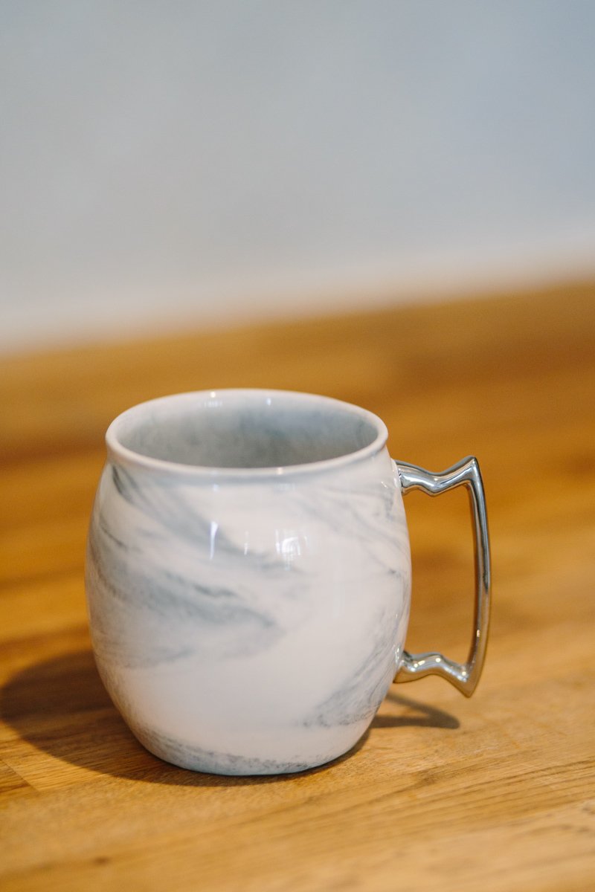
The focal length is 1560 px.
Q: What gripper opening do I need for the marble mug at (262, 575)? Use a full sentence.
A: The width of the marble mug at (262, 575) is 0.106 m.
Q: Can you estimate how long the mug base is? Use a full sentence.
A: The object referred to as the mug base is roughly 0.061 m long.
Q: Need the chrome metal handle curve's length. Use a full sentence.
A: Physically, the chrome metal handle curve is about 0.070 m in length.
Q: What is the real-world size of the mug rim at its longest? Use a full sentence.
A: The maximum extent of the mug rim is roughly 0.079 m.
